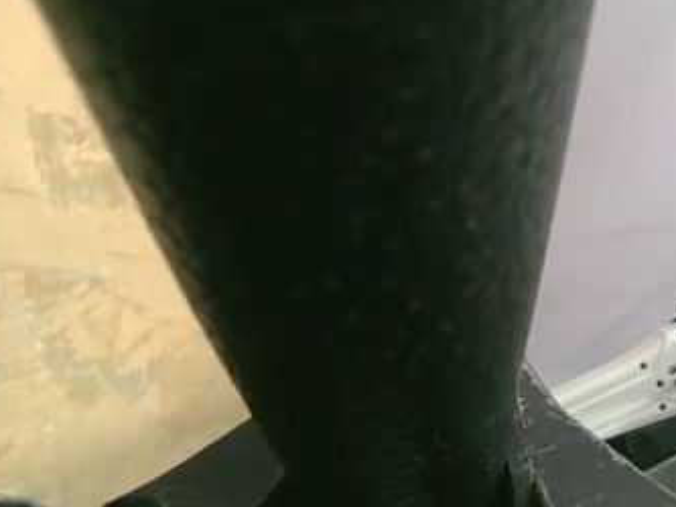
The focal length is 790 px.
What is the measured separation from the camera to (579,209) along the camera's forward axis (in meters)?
0.84

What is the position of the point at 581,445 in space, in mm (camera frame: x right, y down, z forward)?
(28, 22, 88)

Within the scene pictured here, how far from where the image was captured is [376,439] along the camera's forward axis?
0.214ft

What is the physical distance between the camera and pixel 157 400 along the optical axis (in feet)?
2.00

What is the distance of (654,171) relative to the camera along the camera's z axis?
792 millimetres

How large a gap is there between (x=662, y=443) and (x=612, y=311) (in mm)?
647

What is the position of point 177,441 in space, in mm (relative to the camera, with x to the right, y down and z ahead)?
(-114, 136, 609)

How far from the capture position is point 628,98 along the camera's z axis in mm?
793

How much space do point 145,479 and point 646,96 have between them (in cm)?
58.8

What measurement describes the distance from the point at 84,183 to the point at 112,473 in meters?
0.22

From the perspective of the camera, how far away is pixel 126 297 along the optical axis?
2.055ft

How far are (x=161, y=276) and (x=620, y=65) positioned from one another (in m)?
0.50

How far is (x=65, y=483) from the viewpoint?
53.1 centimetres

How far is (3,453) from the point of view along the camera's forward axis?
50.8 cm

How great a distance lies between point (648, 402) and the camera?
564 millimetres

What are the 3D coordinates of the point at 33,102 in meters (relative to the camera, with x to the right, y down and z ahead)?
(-0.224, -0.114, 0.631)
